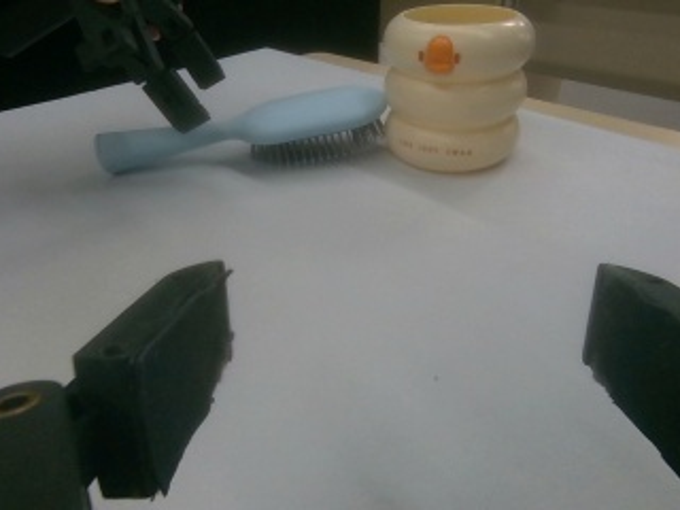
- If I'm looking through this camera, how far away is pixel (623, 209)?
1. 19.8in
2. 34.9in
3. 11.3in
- 3
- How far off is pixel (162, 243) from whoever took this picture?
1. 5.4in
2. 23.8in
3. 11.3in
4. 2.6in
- 3
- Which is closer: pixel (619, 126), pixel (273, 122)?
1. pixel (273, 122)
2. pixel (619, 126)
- 1
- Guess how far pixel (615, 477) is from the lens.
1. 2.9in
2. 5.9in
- 2
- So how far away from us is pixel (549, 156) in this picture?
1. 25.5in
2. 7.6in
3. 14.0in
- 3
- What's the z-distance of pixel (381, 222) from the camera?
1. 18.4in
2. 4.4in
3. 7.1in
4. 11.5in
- 4
